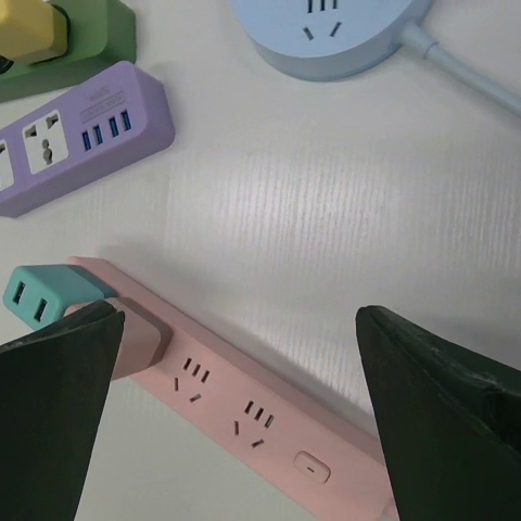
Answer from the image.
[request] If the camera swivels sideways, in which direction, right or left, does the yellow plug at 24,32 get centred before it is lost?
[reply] left
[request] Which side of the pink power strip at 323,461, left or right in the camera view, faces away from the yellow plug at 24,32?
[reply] right
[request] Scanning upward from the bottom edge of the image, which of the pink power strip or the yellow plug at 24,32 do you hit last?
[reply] the yellow plug
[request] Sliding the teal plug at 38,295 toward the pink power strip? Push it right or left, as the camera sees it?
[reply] right
